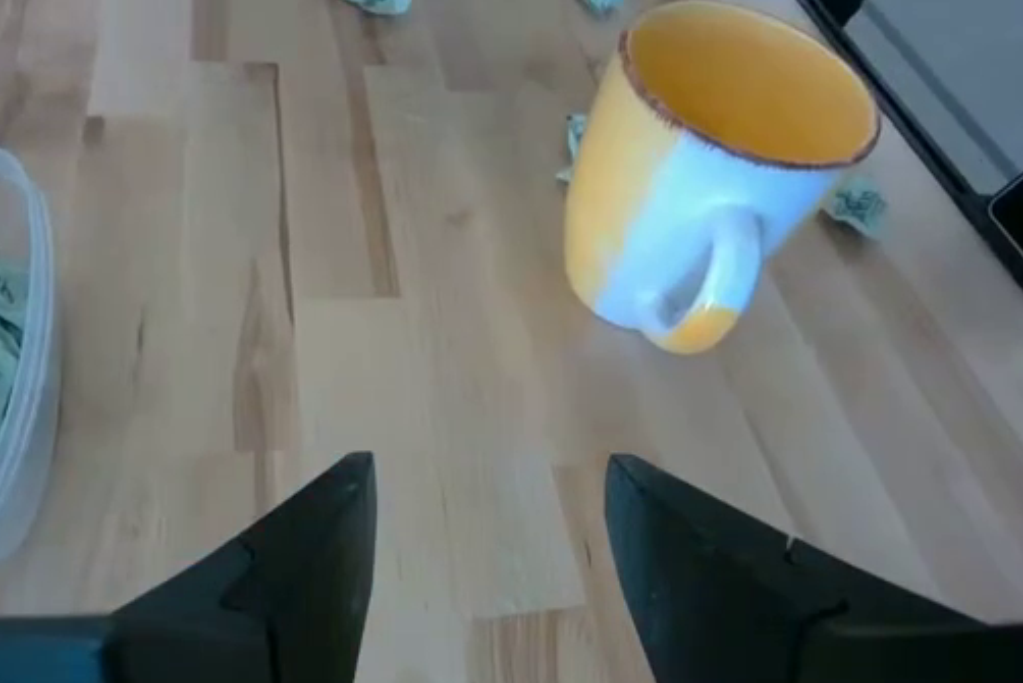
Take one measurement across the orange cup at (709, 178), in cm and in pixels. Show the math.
Physical size ~ 7.7 cm
Edges: (597, 91), (785, 238)
Size in pixels = sqrt((785 - 597)**2 + (238 - 91)**2) = 239 px
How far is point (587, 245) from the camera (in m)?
0.253
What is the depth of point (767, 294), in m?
0.303
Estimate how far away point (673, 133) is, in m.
0.192
